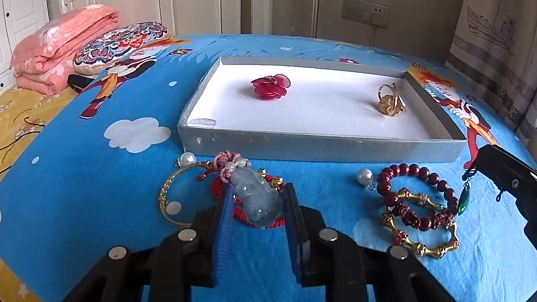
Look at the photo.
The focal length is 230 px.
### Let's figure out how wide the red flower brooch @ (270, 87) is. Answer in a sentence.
It measures about 3.1 cm.

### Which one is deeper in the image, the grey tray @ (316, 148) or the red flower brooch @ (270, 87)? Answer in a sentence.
The red flower brooch is deeper.

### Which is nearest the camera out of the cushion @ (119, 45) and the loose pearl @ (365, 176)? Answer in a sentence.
The loose pearl sits closer.

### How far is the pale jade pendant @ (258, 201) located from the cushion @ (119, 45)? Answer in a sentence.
It comes to 72.9 cm.

